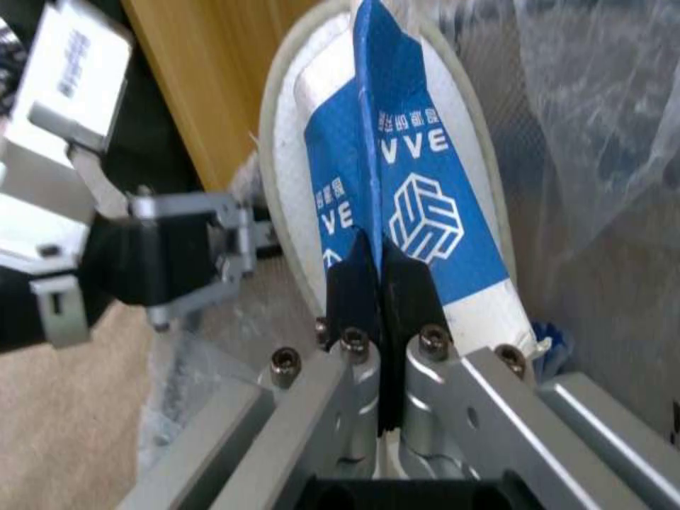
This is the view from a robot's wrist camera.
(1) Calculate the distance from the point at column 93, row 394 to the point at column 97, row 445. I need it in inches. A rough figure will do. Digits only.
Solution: 4
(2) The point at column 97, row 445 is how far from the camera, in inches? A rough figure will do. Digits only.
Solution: 23
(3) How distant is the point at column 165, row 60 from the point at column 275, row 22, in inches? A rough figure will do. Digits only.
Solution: 8
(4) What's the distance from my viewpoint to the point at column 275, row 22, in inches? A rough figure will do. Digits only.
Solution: 21
